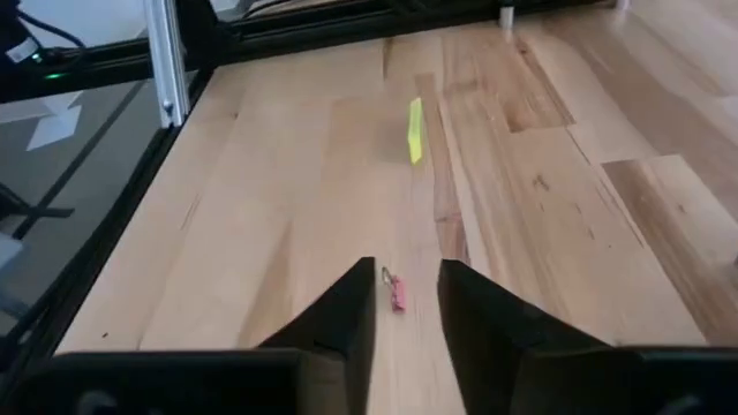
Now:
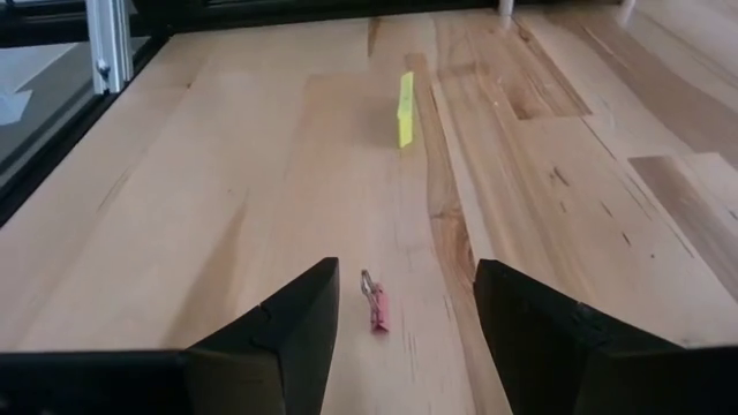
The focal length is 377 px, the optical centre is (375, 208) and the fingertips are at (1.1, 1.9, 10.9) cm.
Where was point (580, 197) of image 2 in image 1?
[557, 200]
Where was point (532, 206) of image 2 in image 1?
[517, 209]
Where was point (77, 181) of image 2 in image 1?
[162, 206]
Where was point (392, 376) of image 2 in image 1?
[408, 343]
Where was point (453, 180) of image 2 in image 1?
[454, 189]
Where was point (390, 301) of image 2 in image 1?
[405, 288]
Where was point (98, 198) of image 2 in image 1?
[180, 220]
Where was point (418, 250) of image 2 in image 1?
[426, 249]
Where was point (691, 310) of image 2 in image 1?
[634, 290]
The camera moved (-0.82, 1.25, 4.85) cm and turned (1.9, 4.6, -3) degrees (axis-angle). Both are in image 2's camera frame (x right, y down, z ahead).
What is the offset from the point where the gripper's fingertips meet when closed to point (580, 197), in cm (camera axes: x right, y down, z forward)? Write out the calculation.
Match in image 1: (557, 200)
Lens distortion: small
Corrected for the turn = (557, 200) rotated by (-1.9, -4.6, 3) degrees = (521, 221)
Parallax in x = 521 - 580 = -59 px
Pixels from centre = 521 - 375 = 146 px
Depth = (focal length * move right - pixels from centre * move ahead) / parallax = (377 * (-0.82) - 146 * 4.85) / (-59) = (-309.14 - 708.1) / (-59) = -1017.24 / (-59) = 17.2 cm
Right of the camera = (x - centre x) * depth / focal length = (580 - 375) * 17.2 / 377 = 9.4 cm
Down from the camera = (y - centre y) * depth / focal length = (197 - 208) * 17.2 / 377 = -0.5 cm
Offset = (right, down, depth) - fingertips = (9.4, -0.5, 17.2) - (1.1, 1.9, 10.9) = (8.3, -2.4, 6.3) cm
If I closed now, would that point be between the fingertips? no
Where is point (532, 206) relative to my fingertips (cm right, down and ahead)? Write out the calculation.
Match in image 1: (517, 209)
Lens distortion: small
Corrected for the turn = (517, 209) rotated by (-1.9, -4.6, 3) degrees = (483, 228)
Parallax in x = 483 - 532 = -49 px
Pixels from centre = 483 - 375 = 108 px
Depth = (focal length * move right - pixels from centre * move ahead) / parallax = (377 * (-0.82) - 108 * 4.85) / (-49) = (-309.14 - 523.8) / (-49) = -832.94 / (-49) = 17.0 cm
Right of the camera = (x - centre x) * depth / focal length = (532 - 375) * 17.0 / 377 = 7.1 cm
Down from the camera = (y - centre y) * depth / focal length = (206 - 208) * 17.0 / 377 = -0.1 cm
Offset = (right, down, depth) - fingertips = (7.1, -0.1, 17.0) - (1.1, 1.9, 10.9) = (6.0, -2.0, 6.1) cm
If I closed now, would that point be between the fingertips? no
